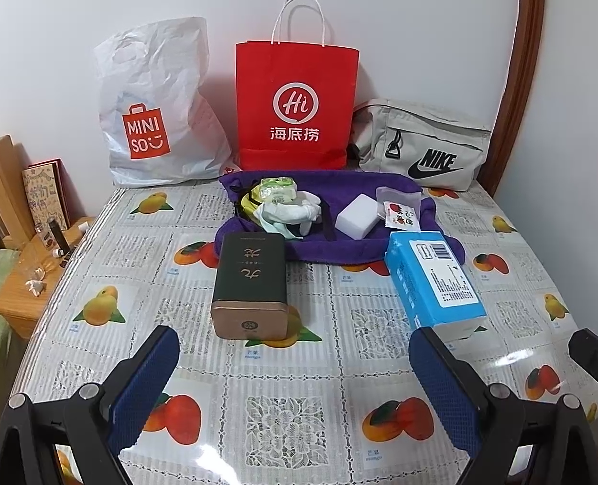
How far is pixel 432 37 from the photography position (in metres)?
0.53

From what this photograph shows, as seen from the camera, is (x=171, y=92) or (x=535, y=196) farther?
(x=535, y=196)

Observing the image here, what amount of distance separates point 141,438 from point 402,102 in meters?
0.70

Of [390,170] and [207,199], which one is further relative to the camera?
[390,170]

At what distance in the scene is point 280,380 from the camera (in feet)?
0.95

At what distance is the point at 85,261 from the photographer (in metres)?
0.38

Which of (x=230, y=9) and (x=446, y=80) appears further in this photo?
(x=446, y=80)

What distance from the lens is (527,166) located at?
2.035ft

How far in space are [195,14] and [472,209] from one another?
0.76 meters

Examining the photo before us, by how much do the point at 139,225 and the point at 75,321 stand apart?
0.21 metres

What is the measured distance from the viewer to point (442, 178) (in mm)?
611

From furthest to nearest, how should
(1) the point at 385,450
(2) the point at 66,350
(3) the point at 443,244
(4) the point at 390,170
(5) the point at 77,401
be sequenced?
(4) the point at 390,170, (3) the point at 443,244, (2) the point at 66,350, (1) the point at 385,450, (5) the point at 77,401

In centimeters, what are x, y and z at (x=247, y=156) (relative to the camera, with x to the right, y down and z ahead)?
(-10.8, -18.0, 59.3)

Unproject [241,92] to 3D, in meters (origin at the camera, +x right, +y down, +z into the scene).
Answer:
(-0.109, -0.286, 0.498)

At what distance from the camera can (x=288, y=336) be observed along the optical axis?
1.098ft

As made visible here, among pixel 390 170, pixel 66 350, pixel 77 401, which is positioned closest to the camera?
pixel 77 401

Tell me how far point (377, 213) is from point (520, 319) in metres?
0.30

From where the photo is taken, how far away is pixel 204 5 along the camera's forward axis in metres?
0.45

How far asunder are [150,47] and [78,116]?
0.39 m

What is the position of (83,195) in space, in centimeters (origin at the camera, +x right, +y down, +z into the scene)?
(-64.8, -14.4, 70.6)

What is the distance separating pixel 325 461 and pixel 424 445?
0.11 metres

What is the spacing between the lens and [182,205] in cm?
50.6

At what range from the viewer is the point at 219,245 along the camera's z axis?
0.40m
